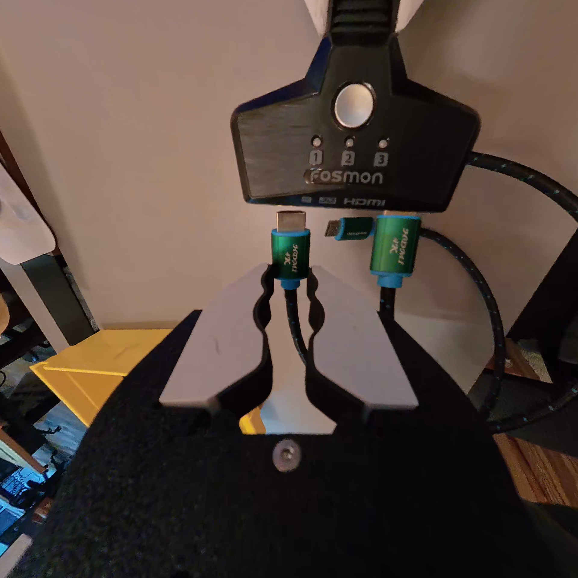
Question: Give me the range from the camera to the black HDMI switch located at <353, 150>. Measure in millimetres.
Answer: ~94 millimetres.

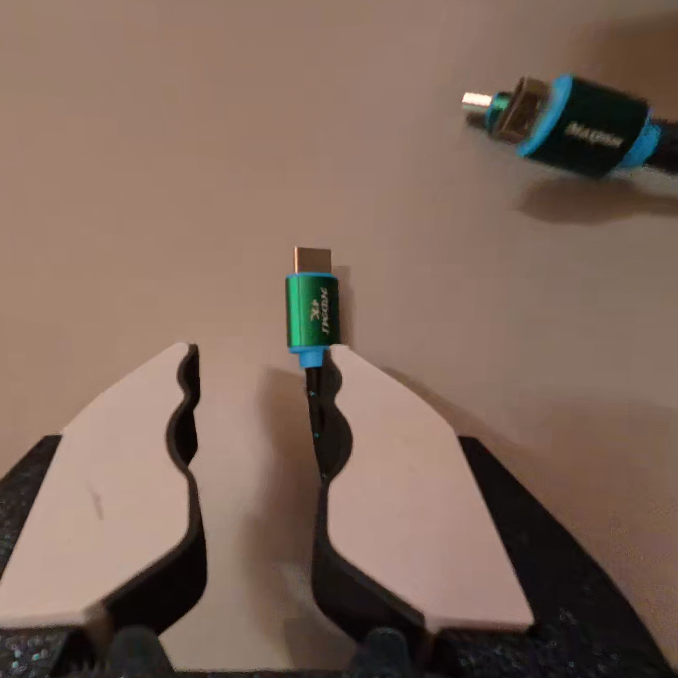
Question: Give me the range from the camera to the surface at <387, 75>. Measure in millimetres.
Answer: ~206 millimetres.

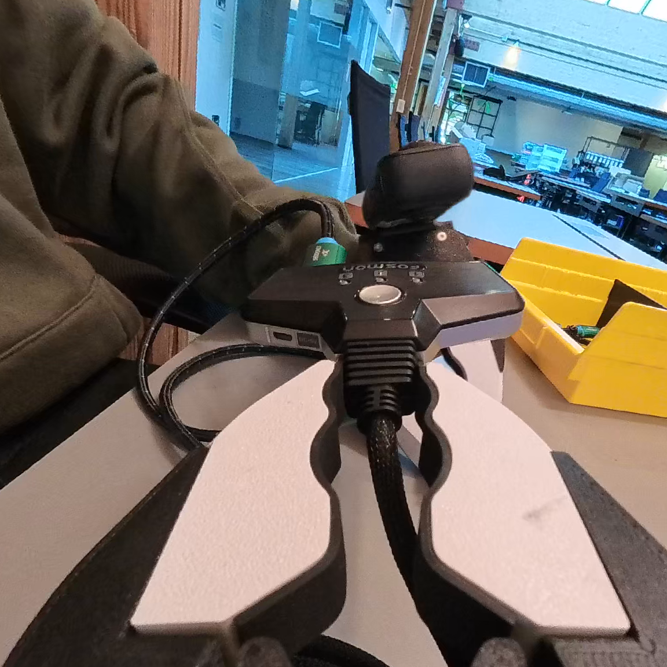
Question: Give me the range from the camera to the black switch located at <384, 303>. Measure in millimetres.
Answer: ~158 millimetres.

